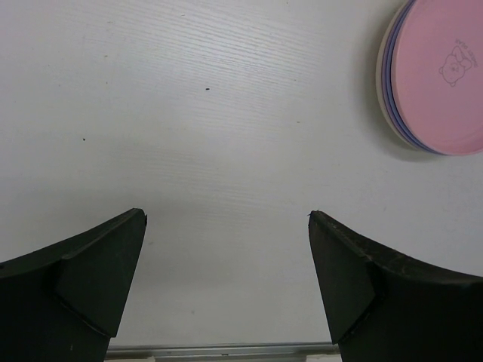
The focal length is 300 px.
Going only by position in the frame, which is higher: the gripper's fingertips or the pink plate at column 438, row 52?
the pink plate at column 438, row 52
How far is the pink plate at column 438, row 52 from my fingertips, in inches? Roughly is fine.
14in
